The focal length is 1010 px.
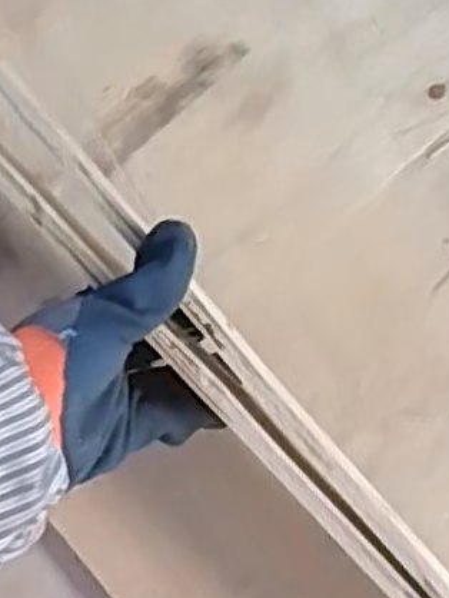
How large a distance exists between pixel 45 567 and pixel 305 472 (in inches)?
6.34

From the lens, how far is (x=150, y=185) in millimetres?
570

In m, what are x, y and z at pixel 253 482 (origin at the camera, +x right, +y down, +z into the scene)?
(0.015, 0.094, 0.523)

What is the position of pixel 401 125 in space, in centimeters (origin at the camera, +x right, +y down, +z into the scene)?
(10.0, -9.9, 57.5)

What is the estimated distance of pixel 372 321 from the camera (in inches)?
21.66

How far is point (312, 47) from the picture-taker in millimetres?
591

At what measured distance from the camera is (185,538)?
20.46 inches

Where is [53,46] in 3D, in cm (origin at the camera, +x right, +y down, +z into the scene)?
(-10.3, -15.3, 60.3)

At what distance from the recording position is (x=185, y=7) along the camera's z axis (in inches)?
23.75

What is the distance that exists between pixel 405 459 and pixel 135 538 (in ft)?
0.472

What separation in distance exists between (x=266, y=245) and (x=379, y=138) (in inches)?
3.50

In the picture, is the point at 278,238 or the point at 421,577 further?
the point at 278,238

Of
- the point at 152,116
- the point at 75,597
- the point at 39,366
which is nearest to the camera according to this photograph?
the point at 39,366

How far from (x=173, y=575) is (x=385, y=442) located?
12.7cm

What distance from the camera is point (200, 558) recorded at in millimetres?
516

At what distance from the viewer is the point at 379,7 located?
1.953 ft

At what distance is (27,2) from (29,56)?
0.038 m

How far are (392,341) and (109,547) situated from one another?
0.184m

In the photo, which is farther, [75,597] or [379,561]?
[75,597]

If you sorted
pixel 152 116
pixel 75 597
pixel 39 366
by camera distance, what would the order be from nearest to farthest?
pixel 39 366, pixel 75 597, pixel 152 116

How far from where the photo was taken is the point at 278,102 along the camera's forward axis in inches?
22.95

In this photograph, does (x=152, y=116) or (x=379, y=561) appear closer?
(x=379, y=561)

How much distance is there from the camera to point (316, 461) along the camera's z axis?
1.487 ft
